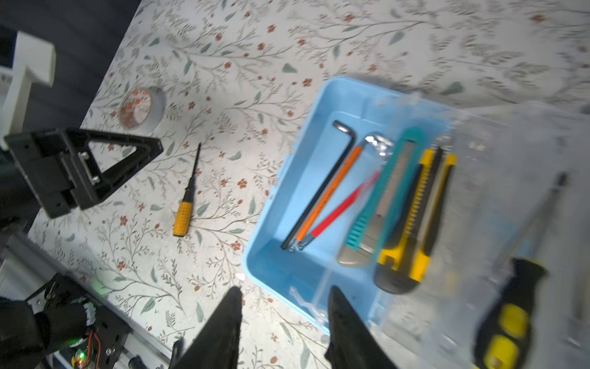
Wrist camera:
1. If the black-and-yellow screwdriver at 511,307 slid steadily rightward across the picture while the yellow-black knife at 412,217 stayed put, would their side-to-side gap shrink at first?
No.
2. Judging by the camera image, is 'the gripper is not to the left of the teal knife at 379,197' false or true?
False.
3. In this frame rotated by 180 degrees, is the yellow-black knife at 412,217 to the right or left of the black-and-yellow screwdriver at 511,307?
Right.
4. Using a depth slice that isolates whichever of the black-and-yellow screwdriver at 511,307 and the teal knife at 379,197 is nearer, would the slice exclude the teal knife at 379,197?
Yes.
